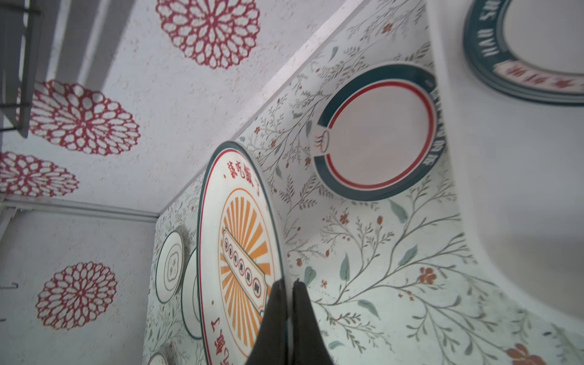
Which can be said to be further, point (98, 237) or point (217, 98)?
point (98, 237)

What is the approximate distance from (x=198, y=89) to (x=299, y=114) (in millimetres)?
248

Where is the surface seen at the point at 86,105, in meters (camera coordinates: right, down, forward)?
(-0.434, -0.146, 0.435)

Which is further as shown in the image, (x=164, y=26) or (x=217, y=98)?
(x=217, y=98)

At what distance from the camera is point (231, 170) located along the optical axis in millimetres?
180

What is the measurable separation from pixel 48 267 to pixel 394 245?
3.002 feet

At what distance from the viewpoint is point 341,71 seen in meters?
0.356

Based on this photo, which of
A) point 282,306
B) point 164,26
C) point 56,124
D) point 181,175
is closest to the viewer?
point 282,306

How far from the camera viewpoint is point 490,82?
0.628ft

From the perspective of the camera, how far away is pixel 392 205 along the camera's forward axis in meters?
0.251

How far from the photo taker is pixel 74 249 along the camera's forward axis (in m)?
0.649

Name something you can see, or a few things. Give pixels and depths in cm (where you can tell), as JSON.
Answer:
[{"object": "bin", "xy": [505, 189], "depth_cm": 18.5}, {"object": "teal-rimmed plate", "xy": [543, 37]}]

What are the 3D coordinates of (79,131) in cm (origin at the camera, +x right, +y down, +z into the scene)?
(-49.3, -10.4, 47.9)

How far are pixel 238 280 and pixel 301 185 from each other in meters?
0.206

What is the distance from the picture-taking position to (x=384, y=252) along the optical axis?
0.246 m

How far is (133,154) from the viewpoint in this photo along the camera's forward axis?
1.882 feet

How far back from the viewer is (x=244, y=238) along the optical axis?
165 mm

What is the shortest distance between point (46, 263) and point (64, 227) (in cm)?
10.4
